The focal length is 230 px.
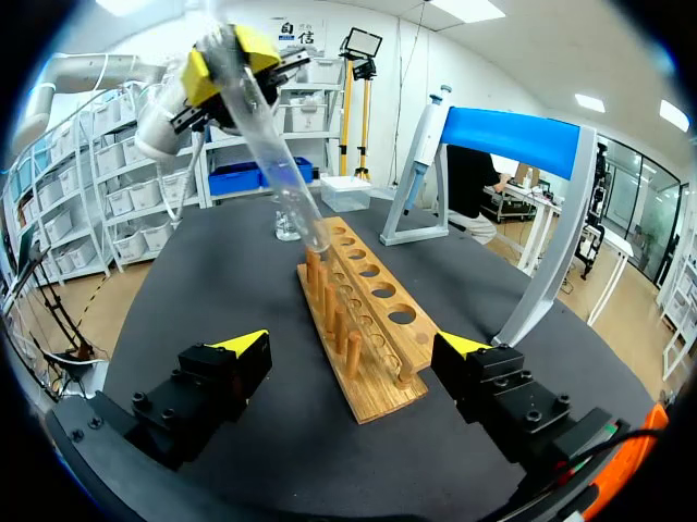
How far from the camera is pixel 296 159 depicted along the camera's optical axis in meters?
2.06

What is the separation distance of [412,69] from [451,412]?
3.08 m

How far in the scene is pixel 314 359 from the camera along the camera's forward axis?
21.6cm

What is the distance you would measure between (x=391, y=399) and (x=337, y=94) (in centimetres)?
222.6

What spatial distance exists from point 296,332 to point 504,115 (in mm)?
375

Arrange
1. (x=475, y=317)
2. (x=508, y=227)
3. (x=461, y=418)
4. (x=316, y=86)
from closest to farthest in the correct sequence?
1. (x=461, y=418)
2. (x=475, y=317)
3. (x=316, y=86)
4. (x=508, y=227)

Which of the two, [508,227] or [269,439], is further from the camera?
[508,227]

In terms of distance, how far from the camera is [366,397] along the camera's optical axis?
0.17m

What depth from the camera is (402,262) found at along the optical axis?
384mm

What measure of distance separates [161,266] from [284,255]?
0.855 ft

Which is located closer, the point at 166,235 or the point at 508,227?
the point at 166,235

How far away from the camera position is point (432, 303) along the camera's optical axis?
0.29 metres

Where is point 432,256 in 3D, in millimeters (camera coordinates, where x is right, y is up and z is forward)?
(147, -4, 407)

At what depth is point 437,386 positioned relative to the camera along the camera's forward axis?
187 mm

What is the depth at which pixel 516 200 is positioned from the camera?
9.031 feet

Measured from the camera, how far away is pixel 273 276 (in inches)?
13.27

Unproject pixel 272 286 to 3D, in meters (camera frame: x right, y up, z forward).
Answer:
(-0.116, -0.047, 0.316)

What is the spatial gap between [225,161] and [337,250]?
7.429 feet

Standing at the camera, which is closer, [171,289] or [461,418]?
[461,418]

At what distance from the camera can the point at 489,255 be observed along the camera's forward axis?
416 mm

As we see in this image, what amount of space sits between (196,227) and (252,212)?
16.0 cm

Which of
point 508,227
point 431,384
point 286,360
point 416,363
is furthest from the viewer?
point 508,227

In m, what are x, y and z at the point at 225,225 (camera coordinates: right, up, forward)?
(-0.311, 0.069, 0.499)
